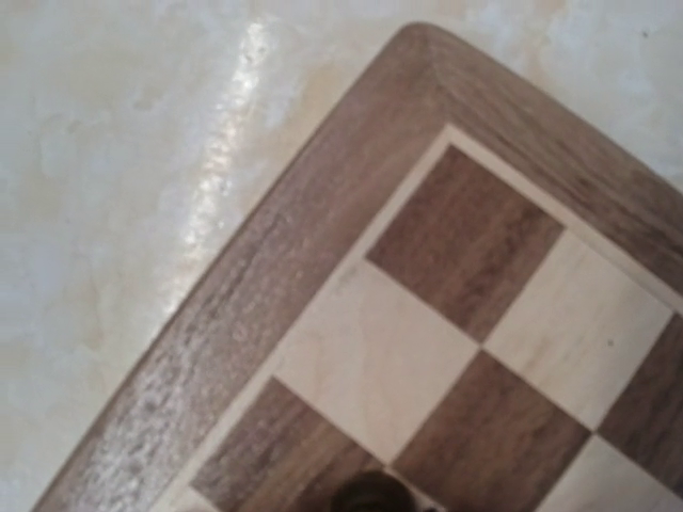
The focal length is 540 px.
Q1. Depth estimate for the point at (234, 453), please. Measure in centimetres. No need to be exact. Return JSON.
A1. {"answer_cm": 11}

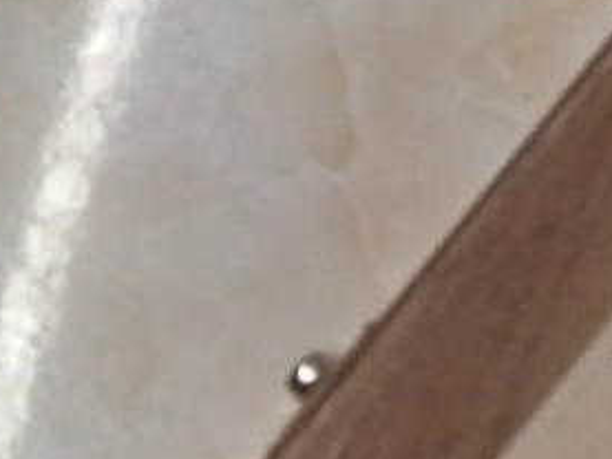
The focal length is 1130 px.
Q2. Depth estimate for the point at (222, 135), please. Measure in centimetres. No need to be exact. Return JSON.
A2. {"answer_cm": 17}

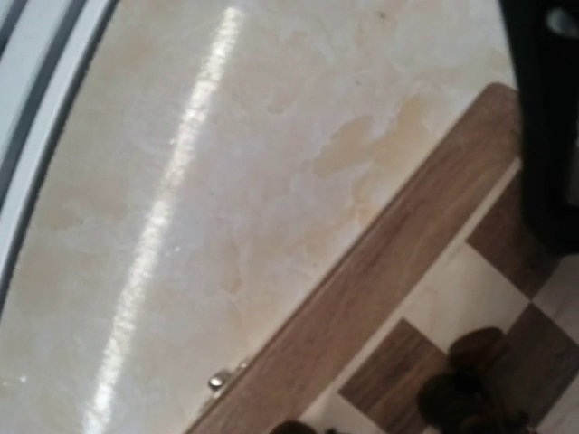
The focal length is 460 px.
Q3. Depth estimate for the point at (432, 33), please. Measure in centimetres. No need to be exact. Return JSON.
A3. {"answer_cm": 17}

